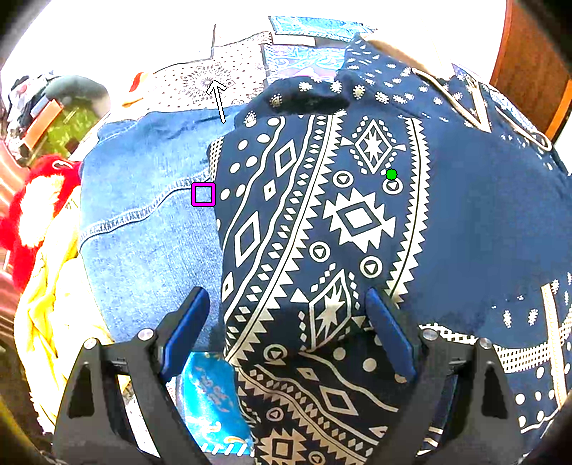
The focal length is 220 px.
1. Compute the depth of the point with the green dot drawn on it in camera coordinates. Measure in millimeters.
119
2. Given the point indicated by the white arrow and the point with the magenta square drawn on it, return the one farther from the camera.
point indicated by the white arrow
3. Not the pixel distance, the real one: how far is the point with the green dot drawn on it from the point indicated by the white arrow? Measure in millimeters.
358
